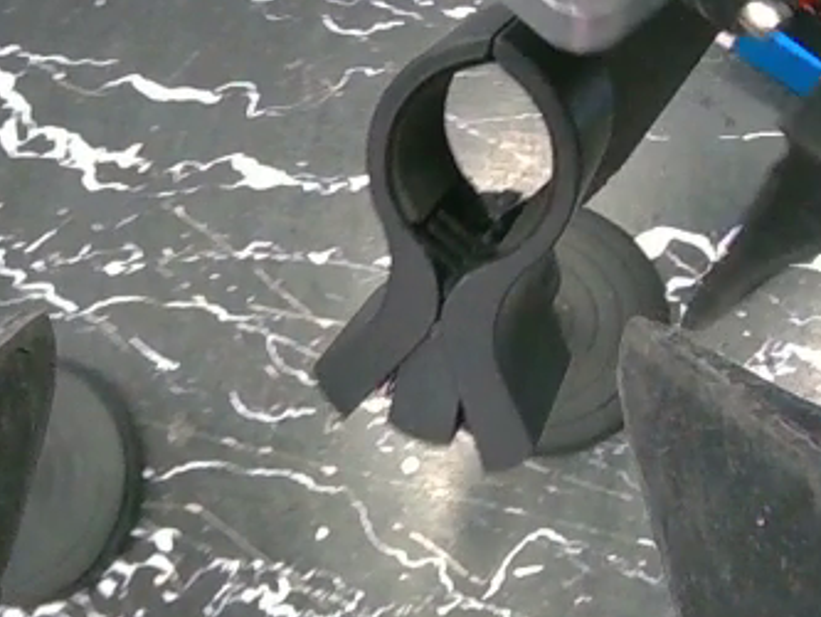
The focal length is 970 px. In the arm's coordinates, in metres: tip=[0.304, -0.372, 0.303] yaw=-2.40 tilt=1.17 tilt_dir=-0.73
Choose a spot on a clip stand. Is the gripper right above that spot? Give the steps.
Clip stand: pixel (494, 324)
Spot straight below the gripper: (412, 393)
Gap right in the picture ~ 0.021 m
Gap up in the picture ~ 0.012 m
Picture right, in the arm's axes = (cos(yaw), sin(yaw)) = (cos(-2.40), sin(-2.40)) = (-0.737, -0.675)
Picture up, in the arm's axes = (-sin(yaw), cos(yaw)) = (0.675, -0.737)
Move = gap right * picture right + gap up * picture up = 0.021 * (-0.737, -0.675) + 0.012 * (0.675, -0.737) = (-0.007, -0.023) m
New position = tip + move = (0.304, -0.372) + (-0.007, -0.023) = (0.297, -0.395) m
Distance to move = sqrt((-0.007)**2 + (-0.023)**2) = 0.024 m
Lined up (within 0.02 m)? 0.024 >= 0.02, so no
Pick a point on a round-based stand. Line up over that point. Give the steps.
Round-based stand: pixel (87, 480)
Spot straight below the gripper: (412, 393)
Gap right in the picture ~ -0.182 m
Gap up in the picture ~ -0.014 m
Picture right, in the arm's axes = (cos(yaw), sin(yaw)) = (cos(-2.40), sin(-2.40)) = (-0.737, -0.675)
Picture up, in the arm's axes = (-sin(yaw), cos(yaw)) = (0.675, -0.737)
Move = gap right * picture right + gap up * picture up = -0.182 * (-0.737, -0.675) + (-0.014) * (0.675, -0.737) = (0.125, 0.133) m
New position = tip + move = (0.304, -0.372) + (0.125, 0.133) = (0.429, -0.239) m
Distance to move = sqrt(0.125**2 + 0.133**2) = 0.183 m
Lined up to begin with (within 0.02 m)? 0.183 >= 0.02, so no
